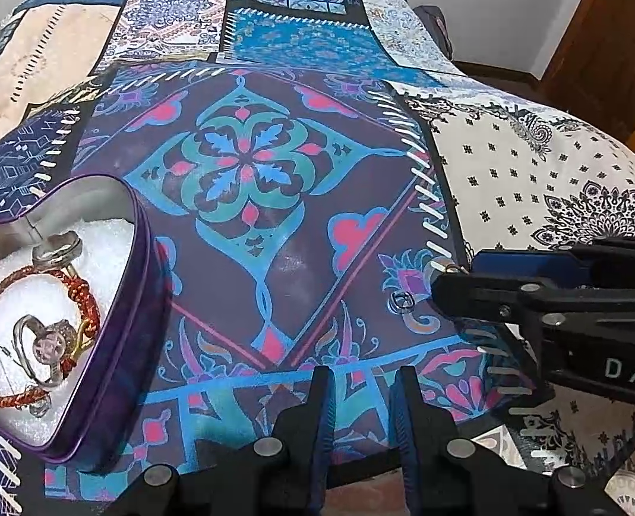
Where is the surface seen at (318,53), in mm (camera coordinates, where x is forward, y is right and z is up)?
(417, -6, 263)

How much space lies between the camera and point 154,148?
6.52 inches

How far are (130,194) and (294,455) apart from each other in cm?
10.0

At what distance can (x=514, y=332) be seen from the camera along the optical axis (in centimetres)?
14.6

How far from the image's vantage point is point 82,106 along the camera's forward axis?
0.184 m

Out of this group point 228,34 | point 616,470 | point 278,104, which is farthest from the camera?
point 228,34

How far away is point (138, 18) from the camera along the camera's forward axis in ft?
1.328

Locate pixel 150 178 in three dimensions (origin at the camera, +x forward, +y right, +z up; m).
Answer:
(0.158, -0.080, 0.038)

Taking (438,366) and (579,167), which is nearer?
(438,366)

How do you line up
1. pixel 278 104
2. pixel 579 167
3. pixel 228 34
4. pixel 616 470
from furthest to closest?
1. pixel 228 34
2. pixel 579 167
3. pixel 278 104
4. pixel 616 470

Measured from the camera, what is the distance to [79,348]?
89 millimetres

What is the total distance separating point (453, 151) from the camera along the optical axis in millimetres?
201

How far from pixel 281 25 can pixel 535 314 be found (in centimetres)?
52.4

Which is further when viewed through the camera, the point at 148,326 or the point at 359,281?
the point at 359,281

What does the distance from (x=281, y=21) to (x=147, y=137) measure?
41.2 cm

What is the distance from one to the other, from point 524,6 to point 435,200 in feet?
6.462

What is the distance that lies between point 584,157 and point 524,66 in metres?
2.084

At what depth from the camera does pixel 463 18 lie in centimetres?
136.6

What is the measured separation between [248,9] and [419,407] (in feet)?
1.829

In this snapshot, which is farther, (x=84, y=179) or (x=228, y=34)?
(x=228, y=34)

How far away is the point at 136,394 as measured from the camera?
0.106 meters

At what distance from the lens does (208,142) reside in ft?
0.558

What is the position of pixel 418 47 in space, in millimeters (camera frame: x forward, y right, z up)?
(502, 149, 342)
